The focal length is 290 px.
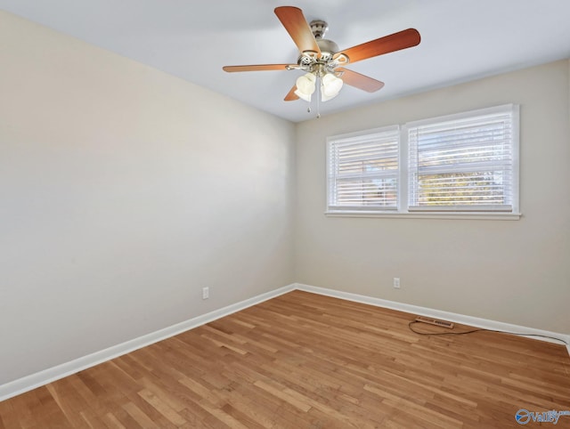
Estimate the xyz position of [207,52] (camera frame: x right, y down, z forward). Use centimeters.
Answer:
(-65, -135, 246)

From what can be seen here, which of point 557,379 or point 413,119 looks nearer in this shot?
point 557,379

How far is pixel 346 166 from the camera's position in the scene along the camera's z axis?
13.1 ft

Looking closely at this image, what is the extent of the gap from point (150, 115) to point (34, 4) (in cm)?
101

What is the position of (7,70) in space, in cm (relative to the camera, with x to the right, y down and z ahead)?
(-184, -95, 195)

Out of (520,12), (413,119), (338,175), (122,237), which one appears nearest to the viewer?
(520,12)

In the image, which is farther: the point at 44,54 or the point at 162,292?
the point at 162,292

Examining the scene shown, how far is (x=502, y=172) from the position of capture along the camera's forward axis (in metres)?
2.89

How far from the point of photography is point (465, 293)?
3104 millimetres

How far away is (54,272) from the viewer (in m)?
2.16

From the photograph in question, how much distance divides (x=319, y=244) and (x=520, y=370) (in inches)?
98.7

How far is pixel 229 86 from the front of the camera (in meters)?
3.13

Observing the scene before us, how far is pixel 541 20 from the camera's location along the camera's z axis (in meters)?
2.02

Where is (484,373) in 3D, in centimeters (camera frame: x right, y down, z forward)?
(148, 118, 218)

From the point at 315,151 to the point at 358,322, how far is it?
2.37 meters

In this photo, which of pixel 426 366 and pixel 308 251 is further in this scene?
pixel 308 251

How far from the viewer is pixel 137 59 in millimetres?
2553

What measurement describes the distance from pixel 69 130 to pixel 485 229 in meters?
3.81

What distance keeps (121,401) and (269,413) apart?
3.16 ft

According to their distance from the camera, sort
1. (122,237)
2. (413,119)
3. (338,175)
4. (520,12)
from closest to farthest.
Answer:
1. (520,12)
2. (122,237)
3. (413,119)
4. (338,175)

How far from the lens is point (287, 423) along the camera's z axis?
1703 mm

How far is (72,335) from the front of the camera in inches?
88.5

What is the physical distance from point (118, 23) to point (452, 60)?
8.88 feet
